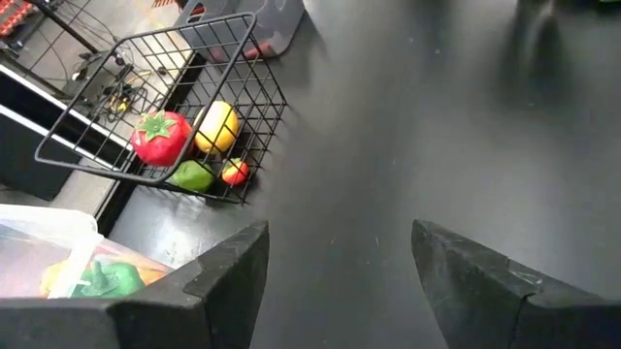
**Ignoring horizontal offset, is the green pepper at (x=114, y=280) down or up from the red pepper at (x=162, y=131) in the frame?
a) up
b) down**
b)

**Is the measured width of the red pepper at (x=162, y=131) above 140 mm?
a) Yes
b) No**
b)

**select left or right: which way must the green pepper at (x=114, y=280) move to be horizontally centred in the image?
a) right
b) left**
a)

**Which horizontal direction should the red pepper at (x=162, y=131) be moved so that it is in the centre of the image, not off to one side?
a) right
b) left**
a)

